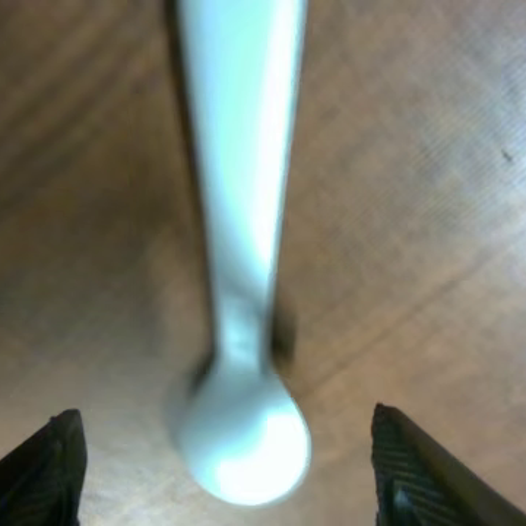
<question>How much left-right adjustment before the fingers are lined up with the spoon at (244, 440)? [meters]</question>
<answer>Best guess: 0.007 m to the right.</answer>
<question>How far ahead of your fingertips is the spoon at (244, 440), counting only the way the gripper faces? [meters]</question>
<answer>0.022 m forward.</answer>
<question>How much higher or lower than the tool line is the spoon at (244, 440), as seen by the wrist camera? [meters]</question>
<answer>Nudge it 0.024 m down.</answer>
